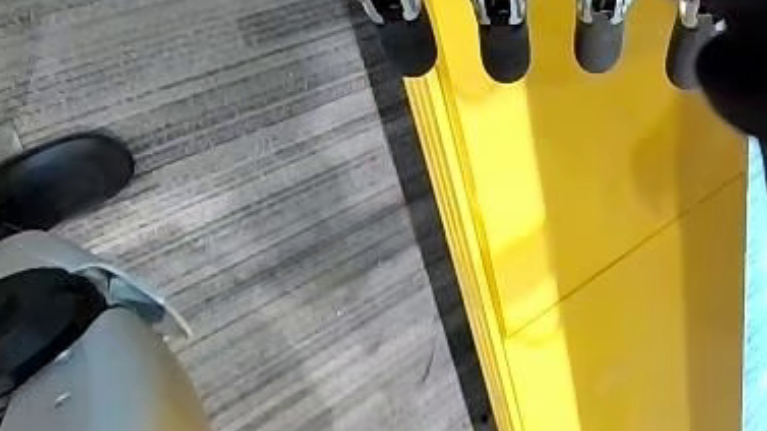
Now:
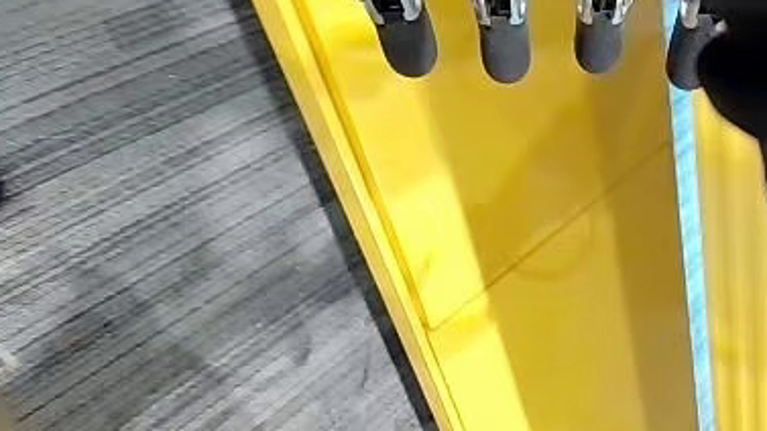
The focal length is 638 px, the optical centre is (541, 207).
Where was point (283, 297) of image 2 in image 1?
[364, 289]
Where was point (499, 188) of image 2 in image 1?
[581, 205]
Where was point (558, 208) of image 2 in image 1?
[633, 229]
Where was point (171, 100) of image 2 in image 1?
[287, 96]
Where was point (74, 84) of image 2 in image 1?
[205, 75]
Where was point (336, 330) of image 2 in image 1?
[406, 325]
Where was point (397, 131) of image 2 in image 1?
[497, 144]
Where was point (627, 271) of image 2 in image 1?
[690, 296]
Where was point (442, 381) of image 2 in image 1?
[509, 386]
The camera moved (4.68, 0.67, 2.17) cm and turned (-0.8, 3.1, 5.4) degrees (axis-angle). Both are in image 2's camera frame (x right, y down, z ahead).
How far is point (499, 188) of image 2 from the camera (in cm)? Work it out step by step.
In image 1: (581, 205)
Lens distortion: small
Without the rotation = (581, 205) rotated by (0.8, -3.1, -5.4) degrees = (546, 194)
Shift in x = 546 - 499 = 47 px
Pixels from centre = 546 - 541 = 5 px
Depth = (focal length * move right - pixels from centre * move ahead) / shift = (638 * 4.68 - 5 * 2.17) / 47 = (2985.84 - 10.85) / 47 = 2974.99 / 47 = 63.3 cm
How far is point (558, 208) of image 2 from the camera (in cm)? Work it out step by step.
In image 1: (633, 229)
Lens distortion: small
Without the rotation = (633, 229) rotated by (0.8, -3.1, -5.4) degrees = (599, 213)
Shift in x = 599 - 558 = 41 px
Pixels from centre = 599 - 541 = 58 px
Depth = (focal length * move right - pixels from centre * move ahead) / shift = (638 * 4.68 - 58 * 2.17) / 41 = (2985.84 - 125.86) / 41 = 2859.98 / 41 = 69.8 cm
